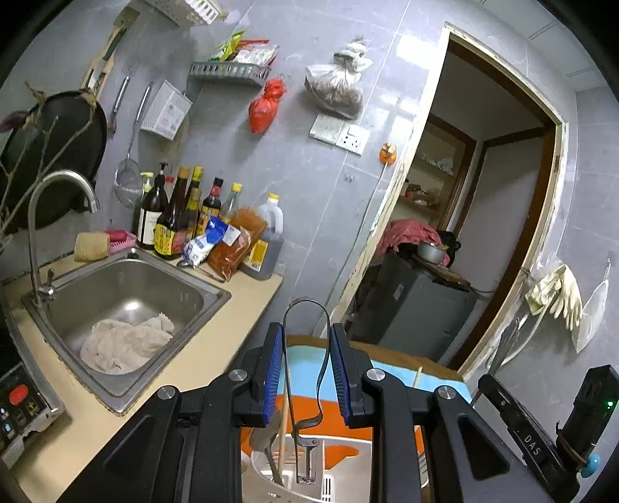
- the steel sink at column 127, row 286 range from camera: 53.6 centimeters.
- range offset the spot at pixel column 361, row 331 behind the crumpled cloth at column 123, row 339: 119.5 centimeters.
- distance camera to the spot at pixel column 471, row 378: 84.6 centimeters.
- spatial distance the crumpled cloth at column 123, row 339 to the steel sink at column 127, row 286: 17.9 centimeters.
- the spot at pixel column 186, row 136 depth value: 67.3 centimeters.
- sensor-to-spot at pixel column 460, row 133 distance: 151.2 centimeters.
